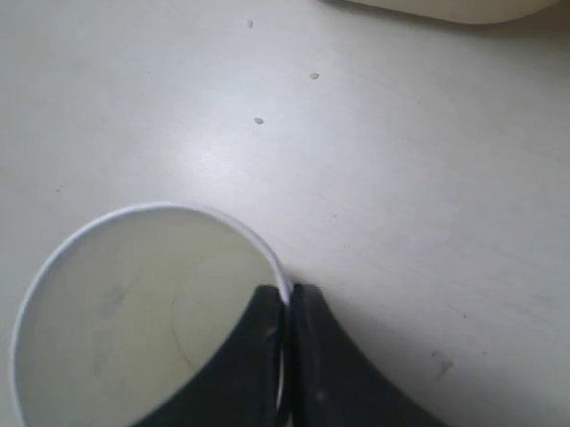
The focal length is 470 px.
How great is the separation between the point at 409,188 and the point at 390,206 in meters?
0.011

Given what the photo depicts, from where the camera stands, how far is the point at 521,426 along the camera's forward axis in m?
0.161

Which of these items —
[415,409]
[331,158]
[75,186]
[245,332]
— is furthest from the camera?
[75,186]

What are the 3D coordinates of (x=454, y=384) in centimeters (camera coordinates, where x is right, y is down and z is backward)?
(6.0, 6.1, -17.3)

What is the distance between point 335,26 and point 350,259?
119mm

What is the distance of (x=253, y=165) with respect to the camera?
0.236 meters

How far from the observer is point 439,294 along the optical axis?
0.183 m

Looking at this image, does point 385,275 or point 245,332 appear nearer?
point 245,332

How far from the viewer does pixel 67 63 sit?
32.5 centimetres

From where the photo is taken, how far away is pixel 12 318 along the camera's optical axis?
0.280 m

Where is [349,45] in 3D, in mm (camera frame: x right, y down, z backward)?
(32, -83, -229)

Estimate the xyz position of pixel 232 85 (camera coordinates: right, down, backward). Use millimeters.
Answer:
(-29, -70, -256)

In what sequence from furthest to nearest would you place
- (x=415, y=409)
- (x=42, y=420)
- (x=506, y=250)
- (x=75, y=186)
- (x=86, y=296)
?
(x=75, y=186) > (x=506, y=250) > (x=86, y=296) > (x=42, y=420) > (x=415, y=409)

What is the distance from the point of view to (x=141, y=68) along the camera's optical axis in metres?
0.291

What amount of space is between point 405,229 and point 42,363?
13.5 centimetres

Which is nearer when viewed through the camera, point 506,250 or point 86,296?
point 86,296

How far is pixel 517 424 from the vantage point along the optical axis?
6.36 inches

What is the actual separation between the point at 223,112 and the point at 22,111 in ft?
0.557

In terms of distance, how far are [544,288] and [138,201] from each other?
0.199 metres

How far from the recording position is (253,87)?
9.80 inches

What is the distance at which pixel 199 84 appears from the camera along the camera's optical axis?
26.6 centimetres

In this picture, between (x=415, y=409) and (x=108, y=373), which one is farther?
(x=108, y=373)

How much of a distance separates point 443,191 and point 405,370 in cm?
7.1
